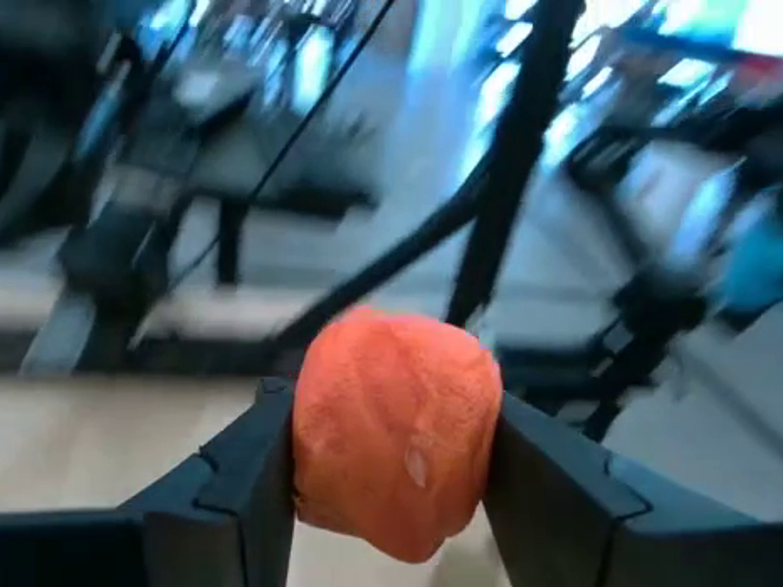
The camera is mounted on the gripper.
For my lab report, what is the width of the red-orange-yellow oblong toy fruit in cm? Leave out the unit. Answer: 3.4
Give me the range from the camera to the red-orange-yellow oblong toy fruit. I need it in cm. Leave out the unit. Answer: 9.0
